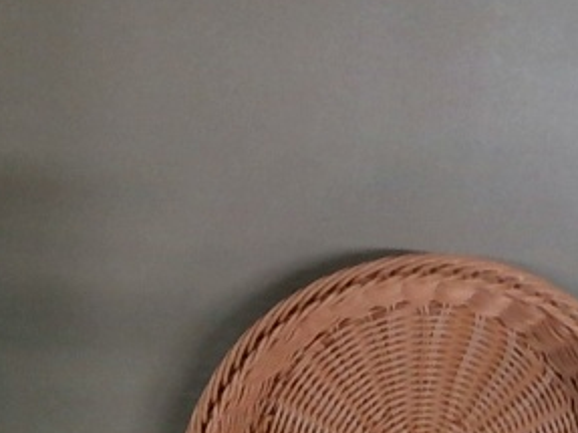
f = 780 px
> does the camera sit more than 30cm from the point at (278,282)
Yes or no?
Yes.
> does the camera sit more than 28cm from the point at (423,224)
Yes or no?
Yes.
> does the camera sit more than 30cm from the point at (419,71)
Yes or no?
Yes.
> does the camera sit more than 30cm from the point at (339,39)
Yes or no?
Yes.
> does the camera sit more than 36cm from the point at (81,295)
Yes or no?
Yes.
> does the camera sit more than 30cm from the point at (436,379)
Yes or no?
Yes.
